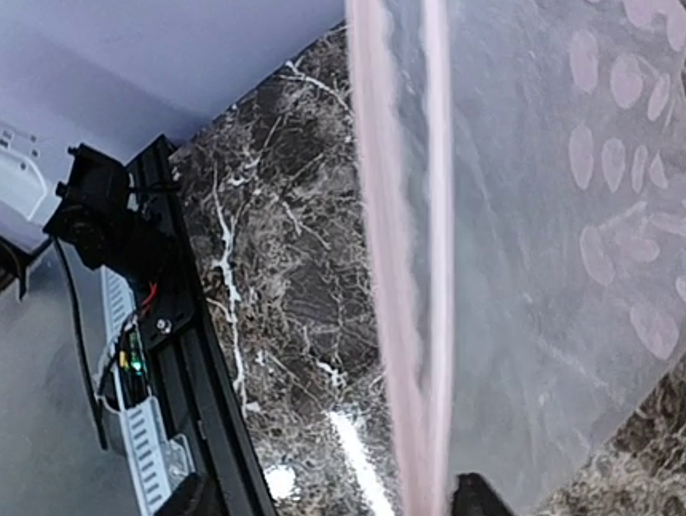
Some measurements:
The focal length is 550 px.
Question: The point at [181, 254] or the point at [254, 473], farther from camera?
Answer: The point at [181, 254] is more distant.

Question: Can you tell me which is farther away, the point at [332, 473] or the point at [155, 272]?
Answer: The point at [155, 272], it's more distant.

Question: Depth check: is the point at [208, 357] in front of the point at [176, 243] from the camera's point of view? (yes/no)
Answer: Yes.

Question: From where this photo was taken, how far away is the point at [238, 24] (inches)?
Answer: Depth: 24.4 inches.

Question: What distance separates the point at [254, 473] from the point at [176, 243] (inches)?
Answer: About 10.3 inches, straight-line.

